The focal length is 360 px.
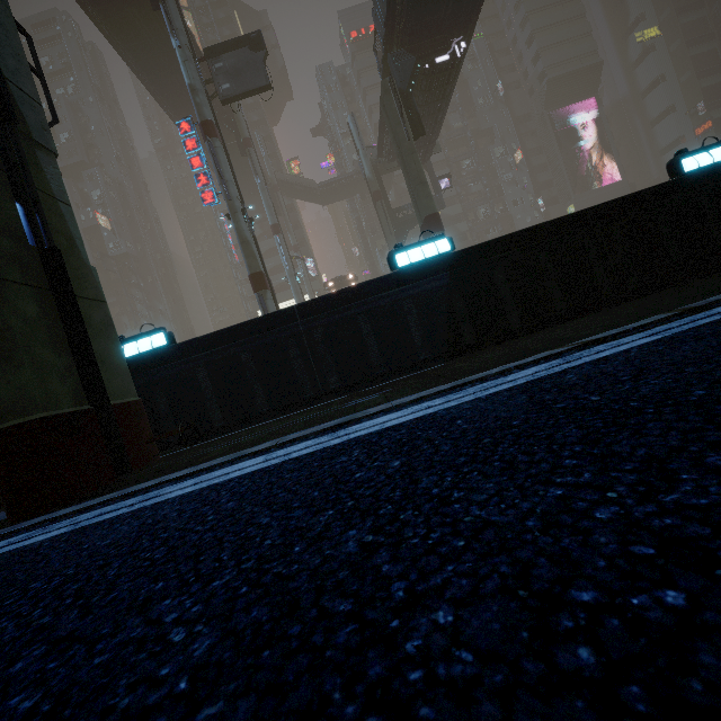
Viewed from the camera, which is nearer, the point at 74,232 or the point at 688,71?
the point at 74,232

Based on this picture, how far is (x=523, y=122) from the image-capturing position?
206ft

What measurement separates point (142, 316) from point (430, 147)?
53.3m

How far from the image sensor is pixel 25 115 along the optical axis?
5805mm

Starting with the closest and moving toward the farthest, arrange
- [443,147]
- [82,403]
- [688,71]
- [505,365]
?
[505,365], [82,403], [443,147], [688,71]

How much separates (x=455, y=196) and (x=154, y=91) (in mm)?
43103

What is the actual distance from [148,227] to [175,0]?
5663 centimetres

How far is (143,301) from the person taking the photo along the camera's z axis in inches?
2388

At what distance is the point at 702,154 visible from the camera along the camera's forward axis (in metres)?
6.98

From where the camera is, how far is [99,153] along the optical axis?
208 ft

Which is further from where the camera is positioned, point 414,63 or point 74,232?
point 414,63

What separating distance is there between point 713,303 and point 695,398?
3188 millimetres

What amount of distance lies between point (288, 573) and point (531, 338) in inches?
238

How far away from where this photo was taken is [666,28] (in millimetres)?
66438

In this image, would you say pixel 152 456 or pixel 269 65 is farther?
pixel 269 65

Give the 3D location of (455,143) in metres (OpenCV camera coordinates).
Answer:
(16.46, -37.50, 62.34)

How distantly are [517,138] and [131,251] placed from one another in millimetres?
68318

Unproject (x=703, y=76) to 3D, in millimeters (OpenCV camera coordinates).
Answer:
(61376, -50895, 64500)

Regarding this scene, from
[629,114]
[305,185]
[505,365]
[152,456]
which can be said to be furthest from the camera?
[629,114]

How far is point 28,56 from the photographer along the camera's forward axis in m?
63.2

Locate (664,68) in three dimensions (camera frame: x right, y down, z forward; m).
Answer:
(56.74, -54.64, 67.38)

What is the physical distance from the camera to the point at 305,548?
1.24 m

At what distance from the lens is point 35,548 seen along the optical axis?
103 inches
